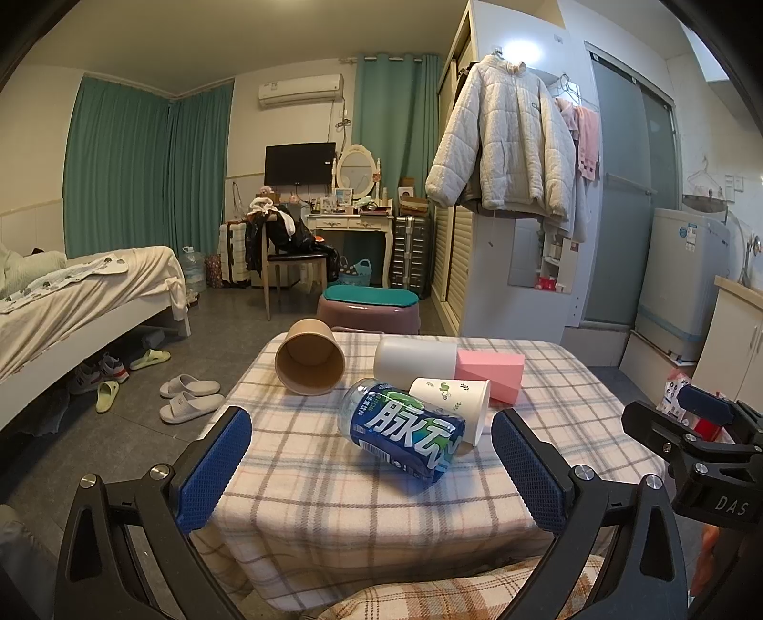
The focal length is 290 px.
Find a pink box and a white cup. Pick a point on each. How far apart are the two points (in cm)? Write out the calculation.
Pink box: pixel (504, 369), depth ≈ 34.6 cm
White cup: pixel (401, 360), depth ≈ 36.5 cm
Gap in the image plane ≈ 13.4 cm
Depth gap = 36.5 − 34.6 = 1.9 cm
Straight-line distance = √(gap in the image plane² + depth gap²) = √(13.4² + 1.9²) = 13.5 cm
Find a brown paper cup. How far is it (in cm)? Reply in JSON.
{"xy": [308, 360], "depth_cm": 43.8}
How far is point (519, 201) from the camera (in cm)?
101.6
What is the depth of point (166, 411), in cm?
94.6
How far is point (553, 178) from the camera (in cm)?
88.2
